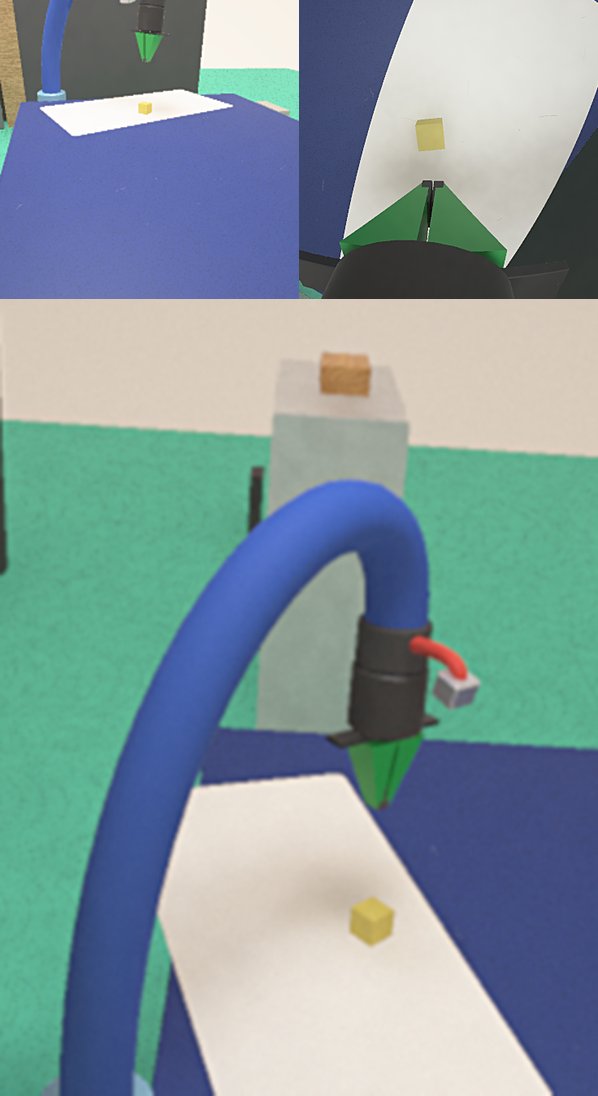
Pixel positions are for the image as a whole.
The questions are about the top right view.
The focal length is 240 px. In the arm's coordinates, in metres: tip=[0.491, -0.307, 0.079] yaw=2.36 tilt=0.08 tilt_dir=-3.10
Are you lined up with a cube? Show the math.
Cube: at (430, 134)
Going straight down, the gripper lands at: (434, 142)
Gap right in the picture ≈ -0.005 m
Gap up in the picture ≈ 0.009 m
Picture right, in the arm's axes = (cos(yaw), sin(yaw)) = (cos(2.36), sin(2.36)) = (-0.710, 0.704)
Picture up, in the arm's axes = (-sin(yaw), cos(yaw)) = (-0.704, -0.710)
Move = gap right × picture right + gap up × picture up = -0.005 × (-0.710, 0.704) + 0.009 × (-0.704, -0.710) = (-0.003, -0.010) m
New position = tip + move = (0.491, -0.307) + (-0.003, -0.010) = (0.488, -0.317) m
Distance to move = √((-0.003)² + (-0.010)²) = 0.010 m
Lined up (within 0.02 m)? 0.010 < 0.02, so yes
